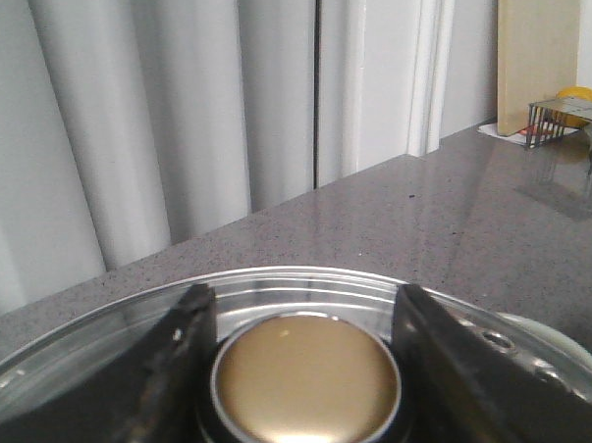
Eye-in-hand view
<question>Ranking the surface at x=65, y=209 and the surface at x=451, y=390 by distance from the camera, which comes out farther?</question>
<answer>surface at x=65, y=209</answer>
<question>Please compare the surface at x=70, y=270 and the surface at x=49, y=422 and say which is nearer to the camera.</question>
<answer>surface at x=49, y=422</answer>
<question>Of the surface at x=478, y=63 and the surface at x=506, y=181, which one is farther from the camera?</question>
<answer>surface at x=478, y=63</answer>
<question>How much distance lies between the surface at x=451, y=390 and the surface at x=445, y=33, point to point (centimeters)? Number only.</question>
<answer>69.5</answer>
<question>Estimate depth: the surface at x=445, y=33. Measure in centimeters. Number only.</question>
<answer>67.6</answer>
